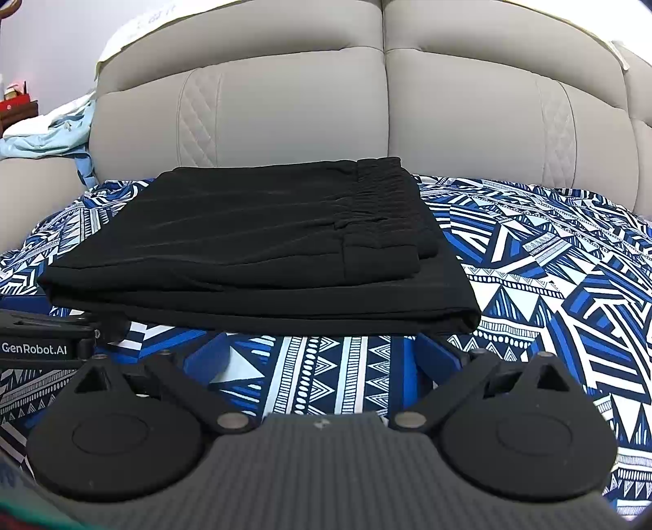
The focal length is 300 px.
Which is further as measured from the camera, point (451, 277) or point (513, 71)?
point (513, 71)

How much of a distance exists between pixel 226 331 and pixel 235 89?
0.45m

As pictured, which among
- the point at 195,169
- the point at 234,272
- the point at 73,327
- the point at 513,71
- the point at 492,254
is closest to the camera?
the point at 73,327

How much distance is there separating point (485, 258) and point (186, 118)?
51.2 cm

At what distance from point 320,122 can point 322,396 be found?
435 mm

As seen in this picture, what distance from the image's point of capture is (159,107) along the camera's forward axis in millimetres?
464

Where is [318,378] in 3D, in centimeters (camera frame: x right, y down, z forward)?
(-0.2, 5.5, 13.9)

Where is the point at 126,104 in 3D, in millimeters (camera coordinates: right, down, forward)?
(-420, -341, 482)

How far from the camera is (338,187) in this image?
0.27m

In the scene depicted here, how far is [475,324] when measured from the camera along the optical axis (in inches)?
5.86

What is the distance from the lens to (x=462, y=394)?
0.214ft

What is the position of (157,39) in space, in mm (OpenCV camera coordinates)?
(-350, -474, 437)

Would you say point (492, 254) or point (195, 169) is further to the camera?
point (195, 169)

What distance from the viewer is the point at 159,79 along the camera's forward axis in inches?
18.70

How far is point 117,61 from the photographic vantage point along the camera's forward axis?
1.513 ft

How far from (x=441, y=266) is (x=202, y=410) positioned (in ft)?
0.52

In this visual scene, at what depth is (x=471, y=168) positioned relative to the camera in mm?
448

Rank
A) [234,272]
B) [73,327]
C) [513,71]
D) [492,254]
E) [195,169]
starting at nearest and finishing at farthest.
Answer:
[73,327] < [234,272] < [492,254] < [195,169] < [513,71]

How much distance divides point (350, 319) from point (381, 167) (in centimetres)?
16.8

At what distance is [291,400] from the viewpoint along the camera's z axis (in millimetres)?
130

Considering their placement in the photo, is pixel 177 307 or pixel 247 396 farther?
pixel 177 307

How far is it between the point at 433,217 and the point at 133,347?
0.24 metres

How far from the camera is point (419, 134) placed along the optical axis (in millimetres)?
452
